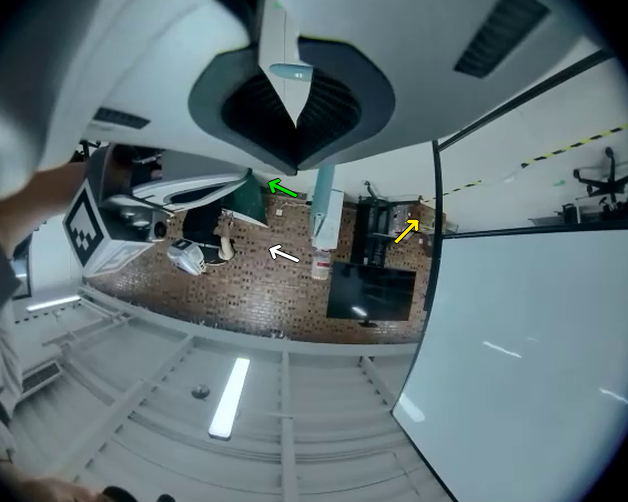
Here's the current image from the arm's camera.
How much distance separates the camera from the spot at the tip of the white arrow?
8.3 ft

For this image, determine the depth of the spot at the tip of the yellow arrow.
7.2 ft

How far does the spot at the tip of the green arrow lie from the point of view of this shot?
7.6 ft

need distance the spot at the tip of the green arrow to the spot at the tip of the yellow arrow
7.1 ft

